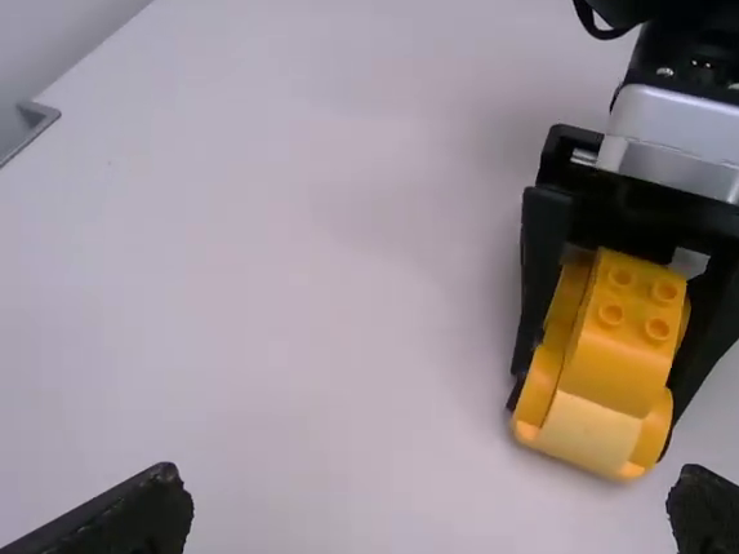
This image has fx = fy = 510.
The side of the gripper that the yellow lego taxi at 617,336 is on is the right.
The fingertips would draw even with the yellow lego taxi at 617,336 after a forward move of 87 mm.
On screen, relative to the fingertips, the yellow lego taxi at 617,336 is higher.
